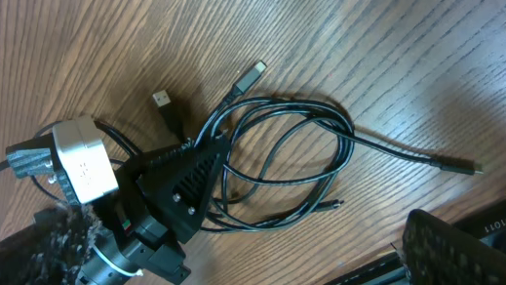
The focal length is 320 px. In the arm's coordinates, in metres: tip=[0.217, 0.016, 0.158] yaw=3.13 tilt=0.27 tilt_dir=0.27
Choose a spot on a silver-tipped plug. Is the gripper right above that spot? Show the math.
Silver-tipped plug: at (253, 74)
Where the gripper would land: (310, 50)
Error right in the picture: about -0.045 m
Error up in the picture: about -0.025 m
Picture right, in the arm's axes = (cos(yaw), sin(yaw)) = (cos(3.13), sin(3.13)) = (-1.000, 0.012)
Picture up, in the arm's axes = (-sin(yaw), cos(yaw)) = (-0.012, -1.000)
Move = error right * picture right + error up * picture up = -0.045 * (-1.000, 0.012) + (-0.025) * (-0.012, -1.000) = (0.045, 0.024) m
Goal = tip + move = (0.217, 0.016) + (0.045, 0.024) = (0.262, 0.040) m
Distance to move = sqrt(0.045^2 + 0.024^2) = 0.051 m
Lined up (within 0.02 m)? 0.051 >= 0.02, so no
